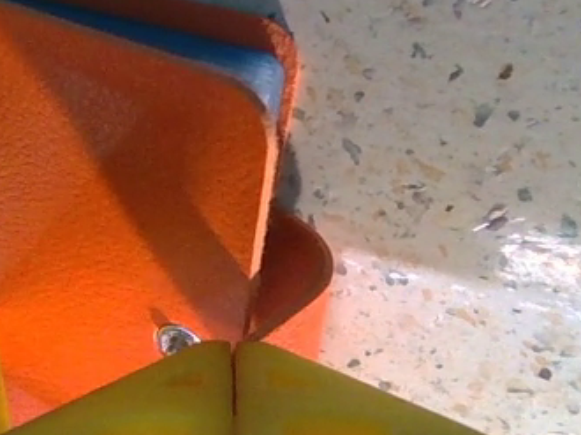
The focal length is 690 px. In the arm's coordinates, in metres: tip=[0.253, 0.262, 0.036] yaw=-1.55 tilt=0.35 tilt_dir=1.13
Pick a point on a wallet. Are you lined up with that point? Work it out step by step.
Wallet: pixel (85, 129)
Going straight down, the gripper lands at: (259, 331)
Error right in the picture: about -0.024 m
Error up in the picture: about 0.032 m
Picture right, in the arm's axes = (cos(yaw), sin(yaw)) = (cos(-1.55), sin(-1.55)) = (0.021, -1.000)
Picture up, in the arm's axes = (-sin(yaw), cos(yaw)) = (1.000, 0.021)
Move = error right * picture right + error up * picture up = -0.024 * (0.021, -1.000) + 0.032 * (1.000, 0.021) = (0.031, 0.025) m
New position = tip + move = (0.253, 0.262) + (0.031, 0.025) = (0.284, 0.287) m
Distance to move = sqrt(0.031^2 + 0.025^2) = 0.040 m
Lined up (within 0.02 m)? 0.040 >= 0.02, so no
